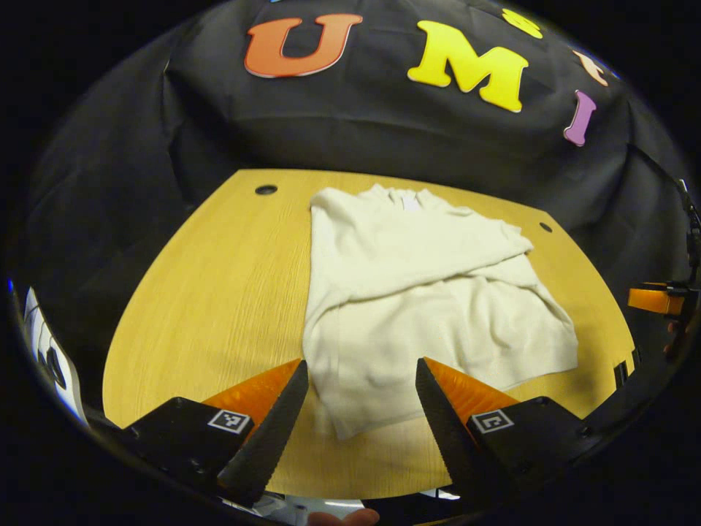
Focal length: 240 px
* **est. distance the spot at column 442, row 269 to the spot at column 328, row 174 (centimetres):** 46.0
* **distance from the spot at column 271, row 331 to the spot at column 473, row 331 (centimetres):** 26.3
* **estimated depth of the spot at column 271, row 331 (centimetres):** 25.7
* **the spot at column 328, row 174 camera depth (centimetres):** 62.9
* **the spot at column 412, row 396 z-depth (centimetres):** 20.3
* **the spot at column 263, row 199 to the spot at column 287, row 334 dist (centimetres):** 36.8
